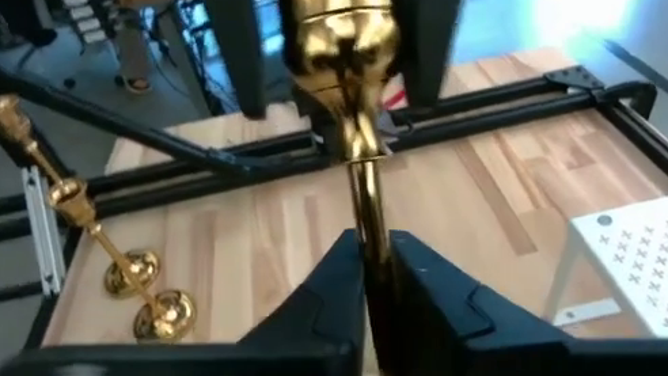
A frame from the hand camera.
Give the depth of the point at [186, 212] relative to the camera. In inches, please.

roughly 23.3 inches

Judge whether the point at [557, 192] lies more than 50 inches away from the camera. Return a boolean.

false

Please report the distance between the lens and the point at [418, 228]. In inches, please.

roughly 19.9 inches

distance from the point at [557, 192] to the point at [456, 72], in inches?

roughly 11.1 inches

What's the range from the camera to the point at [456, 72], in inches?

roughly 27.8 inches

